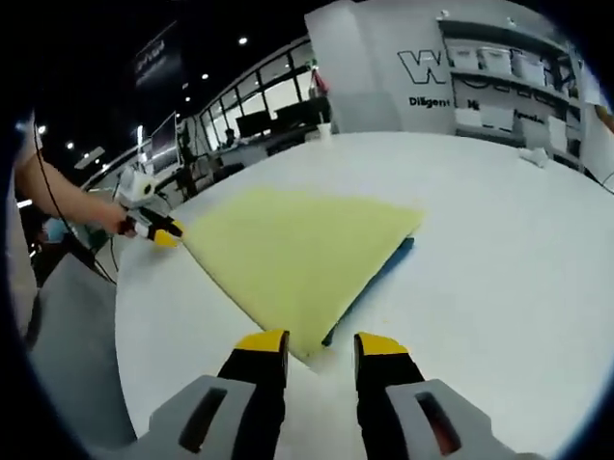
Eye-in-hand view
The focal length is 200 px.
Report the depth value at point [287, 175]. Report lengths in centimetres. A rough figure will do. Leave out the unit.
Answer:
54
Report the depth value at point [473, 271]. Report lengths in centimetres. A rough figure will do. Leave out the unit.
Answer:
14
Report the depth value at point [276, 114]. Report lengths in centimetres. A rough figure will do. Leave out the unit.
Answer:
354
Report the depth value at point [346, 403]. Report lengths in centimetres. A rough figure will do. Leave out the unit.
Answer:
9
